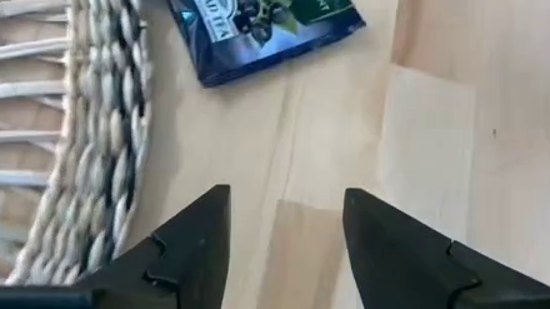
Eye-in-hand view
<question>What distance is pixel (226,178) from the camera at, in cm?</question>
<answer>roughly 15.3 cm</answer>
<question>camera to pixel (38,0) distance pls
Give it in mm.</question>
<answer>roughly 139 mm</answer>
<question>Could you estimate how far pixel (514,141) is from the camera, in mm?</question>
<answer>roughly 185 mm</answer>
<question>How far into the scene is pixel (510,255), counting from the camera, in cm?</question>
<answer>roughly 17.6 cm</answer>
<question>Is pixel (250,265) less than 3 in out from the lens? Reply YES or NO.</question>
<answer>NO</answer>
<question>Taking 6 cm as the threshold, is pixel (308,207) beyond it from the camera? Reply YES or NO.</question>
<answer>YES</answer>
